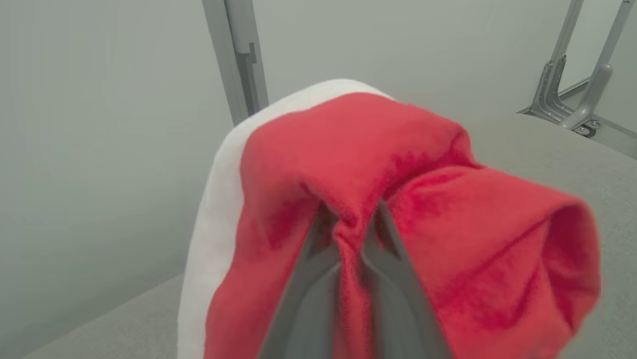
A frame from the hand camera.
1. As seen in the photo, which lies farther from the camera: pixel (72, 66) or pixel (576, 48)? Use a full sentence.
Depth comparison of pixel (72, 66) and pixel (576, 48): the farther is pixel (576, 48).
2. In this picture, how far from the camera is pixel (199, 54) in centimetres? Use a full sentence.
Pixel (199, 54) lies at roughly 54.4 cm from the camera.
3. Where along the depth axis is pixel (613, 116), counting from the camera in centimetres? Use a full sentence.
From where the picture was taken, pixel (613, 116) is about 103.1 cm away.
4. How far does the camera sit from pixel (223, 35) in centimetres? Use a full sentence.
Along the camera's viewing axis, pixel (223, 35) is 55.1 cm out.
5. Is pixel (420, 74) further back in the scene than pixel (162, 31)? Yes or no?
yes
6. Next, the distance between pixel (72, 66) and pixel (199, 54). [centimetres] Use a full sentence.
From pixel (72, 66) to pixel (199, 54) it is 15.4 cm.
